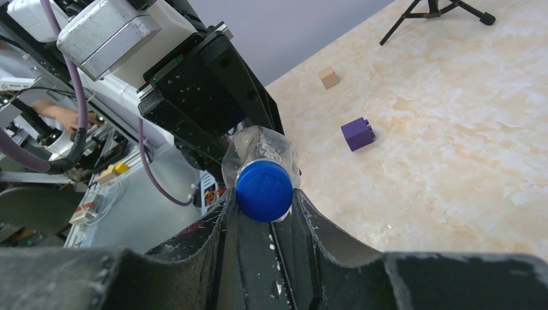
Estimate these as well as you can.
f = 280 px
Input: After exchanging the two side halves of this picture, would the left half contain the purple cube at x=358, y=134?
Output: yes
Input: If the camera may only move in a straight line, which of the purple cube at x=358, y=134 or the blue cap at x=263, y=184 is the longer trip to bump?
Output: the purple cube
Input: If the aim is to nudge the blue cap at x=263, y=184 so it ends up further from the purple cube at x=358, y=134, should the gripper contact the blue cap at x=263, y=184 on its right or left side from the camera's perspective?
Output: right
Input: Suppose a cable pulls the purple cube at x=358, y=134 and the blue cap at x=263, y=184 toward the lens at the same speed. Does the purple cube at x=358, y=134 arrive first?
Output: no
